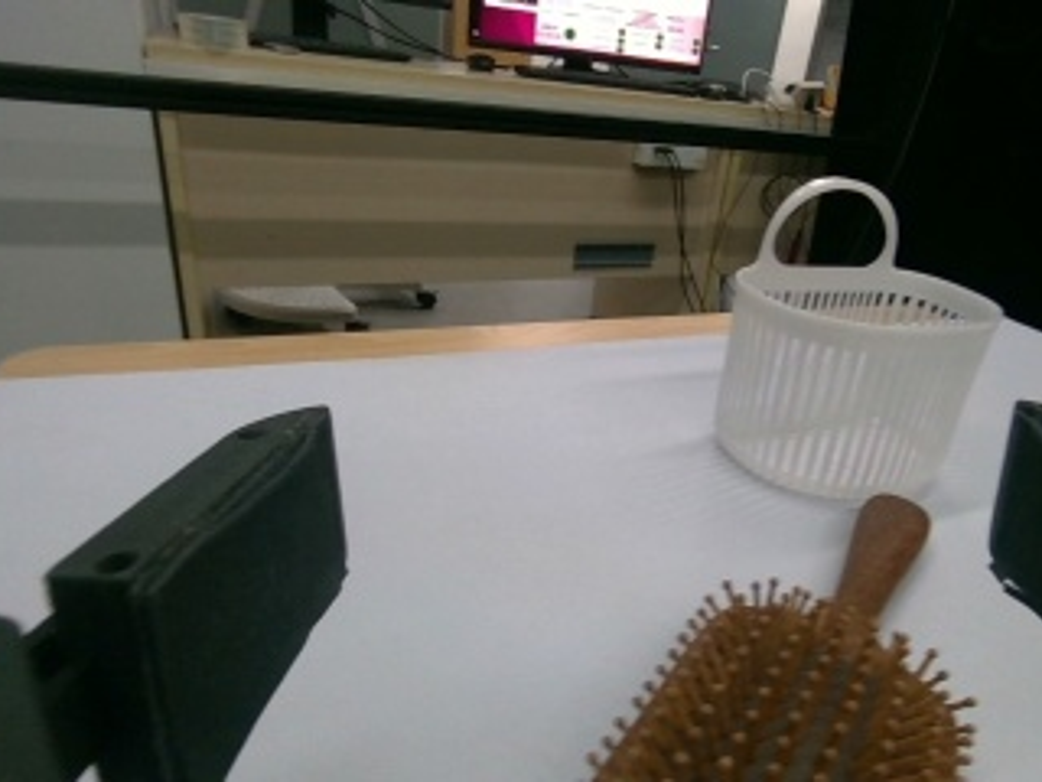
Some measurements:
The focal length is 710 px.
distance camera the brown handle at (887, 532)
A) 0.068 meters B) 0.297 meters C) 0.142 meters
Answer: B
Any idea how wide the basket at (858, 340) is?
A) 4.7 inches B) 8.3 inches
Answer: A
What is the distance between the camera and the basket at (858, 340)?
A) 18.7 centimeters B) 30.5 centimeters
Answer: B
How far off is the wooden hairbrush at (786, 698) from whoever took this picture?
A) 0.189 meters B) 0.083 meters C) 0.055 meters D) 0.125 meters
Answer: A
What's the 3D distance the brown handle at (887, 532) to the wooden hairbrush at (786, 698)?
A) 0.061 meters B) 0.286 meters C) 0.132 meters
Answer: C
